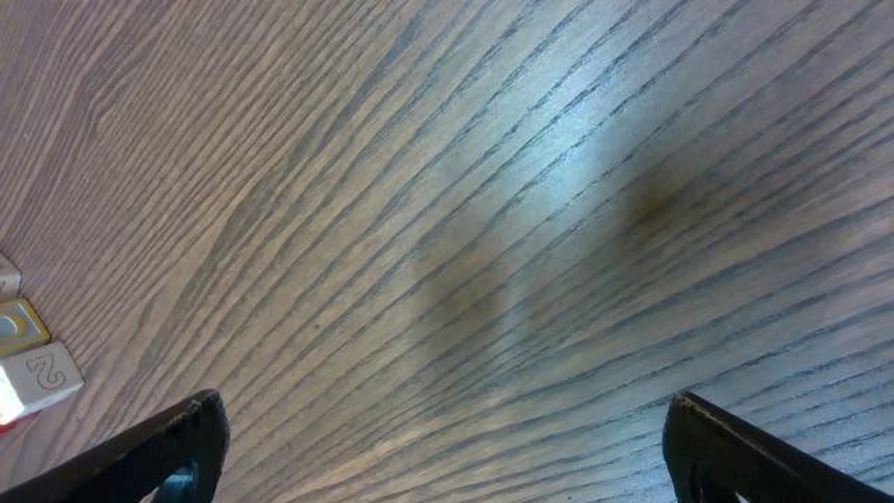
What distance lies between the block @ (42, 377) and the tips of the gripper? Say it as you would aloud.

twenty-seven centimetres

